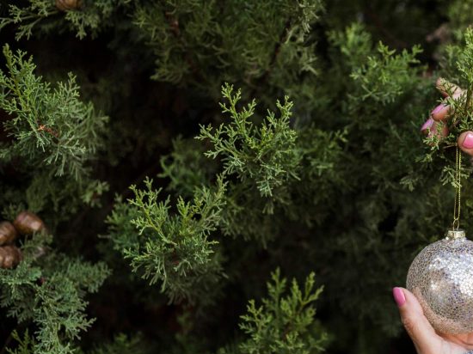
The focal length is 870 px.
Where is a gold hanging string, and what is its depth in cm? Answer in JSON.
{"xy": [457, 192], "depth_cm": 74.2}
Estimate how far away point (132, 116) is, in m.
0.921
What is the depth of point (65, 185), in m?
0.808
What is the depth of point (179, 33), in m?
0.782
